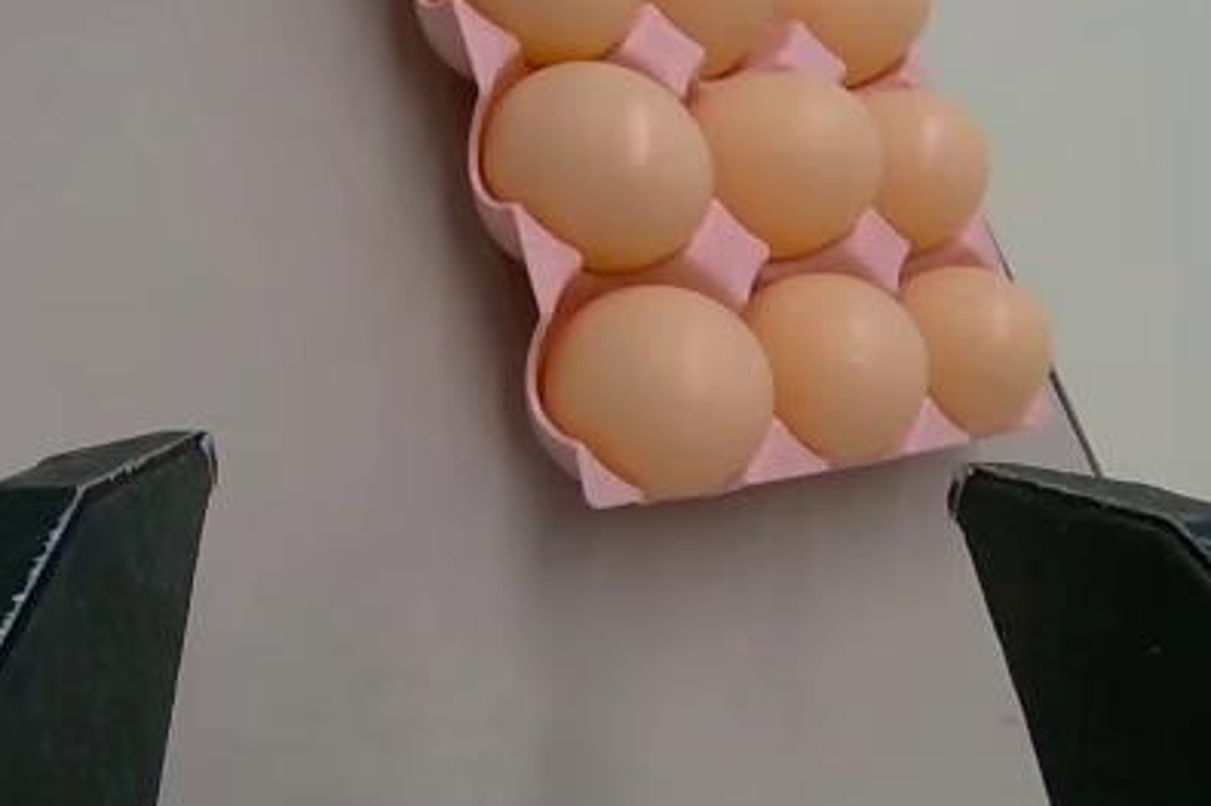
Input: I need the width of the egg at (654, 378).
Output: 4.1 cm
